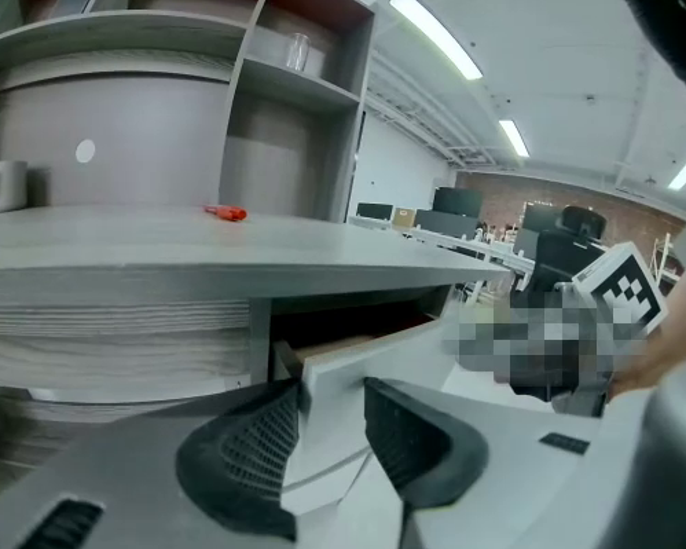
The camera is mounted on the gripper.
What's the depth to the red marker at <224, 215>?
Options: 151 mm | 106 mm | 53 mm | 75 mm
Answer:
151 mm
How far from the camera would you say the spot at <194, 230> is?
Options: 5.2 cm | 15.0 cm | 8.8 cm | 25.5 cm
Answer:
8.8 cm
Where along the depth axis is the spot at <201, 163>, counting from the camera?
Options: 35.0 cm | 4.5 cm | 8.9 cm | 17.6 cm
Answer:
35.0 cm
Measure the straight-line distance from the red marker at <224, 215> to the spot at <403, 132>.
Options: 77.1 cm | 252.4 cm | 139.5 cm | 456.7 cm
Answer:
456.7 cm
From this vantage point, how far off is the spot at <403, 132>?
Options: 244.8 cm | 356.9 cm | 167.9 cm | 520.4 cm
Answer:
356.9 cm
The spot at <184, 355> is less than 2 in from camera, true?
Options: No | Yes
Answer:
No
